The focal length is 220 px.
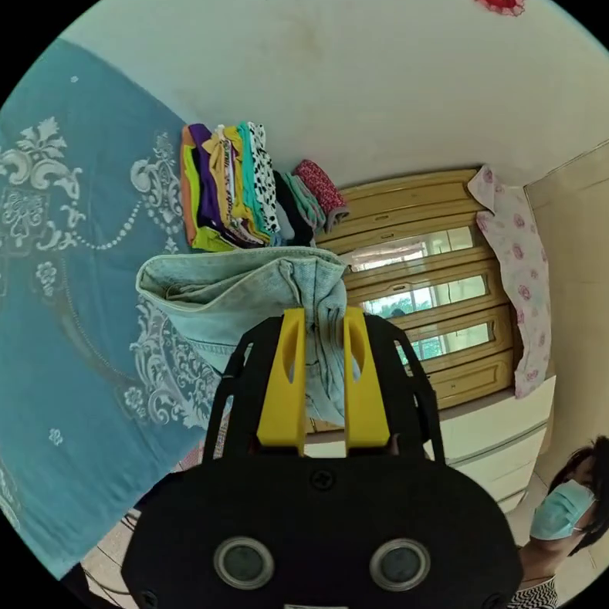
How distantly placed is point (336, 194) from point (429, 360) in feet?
4.347

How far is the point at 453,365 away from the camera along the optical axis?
4.569 ft

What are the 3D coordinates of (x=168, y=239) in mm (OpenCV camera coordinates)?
(-359, -173, 499)

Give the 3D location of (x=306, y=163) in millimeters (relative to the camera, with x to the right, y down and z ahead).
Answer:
(-4, -745, 1013)

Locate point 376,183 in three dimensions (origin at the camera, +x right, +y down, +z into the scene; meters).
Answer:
(0.506, -0.891, 1.392)

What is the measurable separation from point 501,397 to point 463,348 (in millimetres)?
649

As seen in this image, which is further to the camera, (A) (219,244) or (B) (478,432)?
(B) (478,432)

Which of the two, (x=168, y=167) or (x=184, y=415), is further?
(x=168, y=167)

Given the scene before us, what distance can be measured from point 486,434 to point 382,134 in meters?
2.437

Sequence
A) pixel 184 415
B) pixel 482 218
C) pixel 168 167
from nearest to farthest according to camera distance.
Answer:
pixel 184 415
pixel 168 167
pixel 482 218

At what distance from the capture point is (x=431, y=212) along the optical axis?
1.310m

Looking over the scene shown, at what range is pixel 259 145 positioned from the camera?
60.1 centimetres

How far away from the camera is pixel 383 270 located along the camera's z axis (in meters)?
1.467

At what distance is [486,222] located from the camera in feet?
3.912

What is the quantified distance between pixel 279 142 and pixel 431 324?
4.917 feet

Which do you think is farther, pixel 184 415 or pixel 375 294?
pixel 375 294

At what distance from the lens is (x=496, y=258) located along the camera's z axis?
1.215 metres

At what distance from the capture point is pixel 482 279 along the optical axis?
128.0 centimetres

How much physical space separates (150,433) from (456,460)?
2312 mm

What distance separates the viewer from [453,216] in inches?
50.18

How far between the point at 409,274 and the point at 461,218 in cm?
59.9

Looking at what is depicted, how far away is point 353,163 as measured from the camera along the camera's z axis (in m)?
1.164

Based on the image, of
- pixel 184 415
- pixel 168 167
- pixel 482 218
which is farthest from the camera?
pixel 482 218
